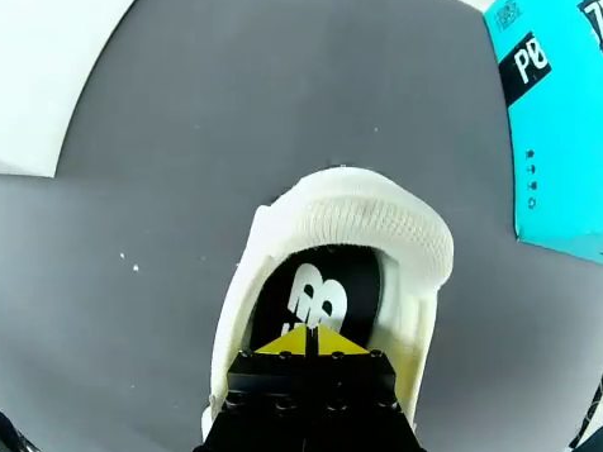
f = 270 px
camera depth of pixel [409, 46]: 18.4 cm
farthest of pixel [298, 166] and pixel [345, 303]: Pixel [298, 166]
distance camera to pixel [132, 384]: 15.1 cm
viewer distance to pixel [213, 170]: 16.7 cm
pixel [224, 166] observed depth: 16.8 cm
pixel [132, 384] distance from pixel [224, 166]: 18.1 cm
